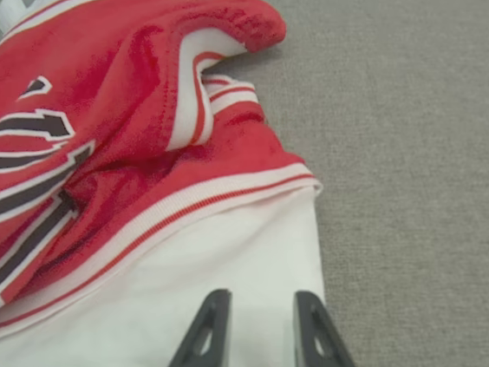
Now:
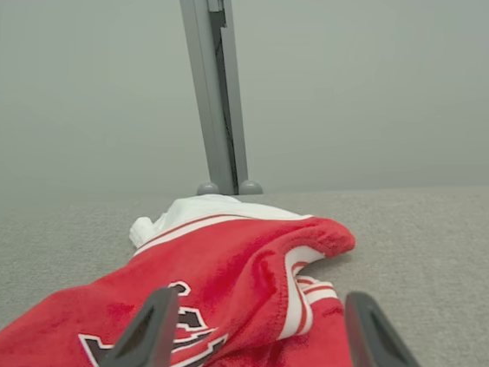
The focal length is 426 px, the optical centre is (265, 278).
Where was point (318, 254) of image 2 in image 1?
[236, 44]
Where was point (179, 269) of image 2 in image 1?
[47, 61]
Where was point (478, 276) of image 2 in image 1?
[428, 78]
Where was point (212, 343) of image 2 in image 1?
[74, 152]
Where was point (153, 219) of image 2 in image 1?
[28, 1]
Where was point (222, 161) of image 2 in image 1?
out of view
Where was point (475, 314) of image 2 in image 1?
[417, 123]
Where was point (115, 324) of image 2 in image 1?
out of view
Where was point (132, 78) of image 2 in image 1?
out of view
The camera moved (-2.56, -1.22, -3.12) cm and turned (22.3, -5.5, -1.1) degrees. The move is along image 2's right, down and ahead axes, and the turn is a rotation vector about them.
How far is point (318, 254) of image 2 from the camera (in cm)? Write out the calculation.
Same point in image 1: (236, 44)
Lens distortion: small
With the camera's turn undone = (236, 44) rotated by (-22.3, 5.5, 1.1) degrees = (281, 230)
Disparity in x = 281 - 318 = -37 px
Pixels from centre = 281 - 265 = 16 px
Depth = (focal length * move right - pixels from centre * move ahead) / disparity = (426 * (-2.56) - 16 * (-3.12)) / (-37) = (-1090.56 - (-49.92)) / (-37) = -1040.64 / (-37) = 28.1 cm
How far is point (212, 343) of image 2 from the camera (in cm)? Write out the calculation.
Same point in image 1: (74, 152)
Lens distortion: small
With the camera's turn undone = (74, 152) rotated by (-22.3, 5.5, 1.1) degrees = (128, 320)
Disparity in x = 128 - 212 = -84 px
Pixels from centre = 128 - 265 = -137 px
Depth = (focal length * move right - pixels from centre * move ahead) / disparity = (426 * (-2.56) - (-137) * (-3.12)) / (-84) = (-1090.56 - 427.44) / (-84) = -1518 / (-84) = 18.1 cm
